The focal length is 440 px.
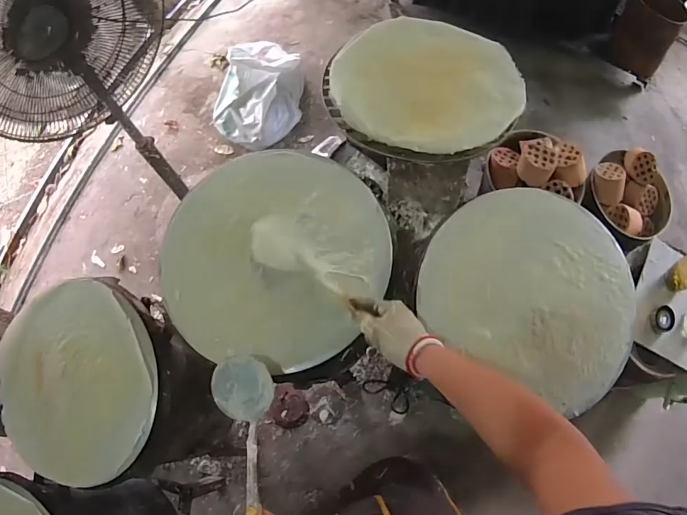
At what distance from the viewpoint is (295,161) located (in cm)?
76.0

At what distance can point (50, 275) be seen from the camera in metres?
1.61

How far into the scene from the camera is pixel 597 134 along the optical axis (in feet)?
5.66

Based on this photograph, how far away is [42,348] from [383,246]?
2.132 feet

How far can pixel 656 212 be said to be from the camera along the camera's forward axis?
114.2 centimetres

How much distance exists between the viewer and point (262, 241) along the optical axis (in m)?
0.70

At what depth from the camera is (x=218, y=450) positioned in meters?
1.08

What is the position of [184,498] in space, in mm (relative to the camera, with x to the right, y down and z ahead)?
(-440, 694, 1047)

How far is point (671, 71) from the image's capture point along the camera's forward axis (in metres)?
1.86

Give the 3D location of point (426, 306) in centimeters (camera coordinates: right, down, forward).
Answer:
(12.8, 7.5, 66.3)

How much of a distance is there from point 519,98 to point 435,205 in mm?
396

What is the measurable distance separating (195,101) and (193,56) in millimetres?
336

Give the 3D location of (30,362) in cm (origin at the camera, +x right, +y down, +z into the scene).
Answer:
(-58.6, 20.8, 65.0)

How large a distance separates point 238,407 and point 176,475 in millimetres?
987

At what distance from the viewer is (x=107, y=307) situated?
0.68m

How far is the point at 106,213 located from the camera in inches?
66.50
